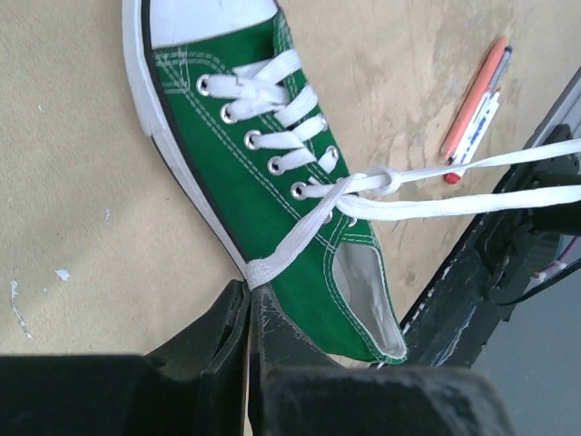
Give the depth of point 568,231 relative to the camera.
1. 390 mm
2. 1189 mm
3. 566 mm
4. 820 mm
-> 1
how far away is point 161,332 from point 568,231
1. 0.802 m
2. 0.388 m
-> 2
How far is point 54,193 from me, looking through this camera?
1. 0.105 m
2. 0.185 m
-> 2
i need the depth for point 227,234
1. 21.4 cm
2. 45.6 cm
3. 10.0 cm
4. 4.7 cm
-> 1
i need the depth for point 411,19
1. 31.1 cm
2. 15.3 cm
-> 1
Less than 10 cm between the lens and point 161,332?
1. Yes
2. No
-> 2
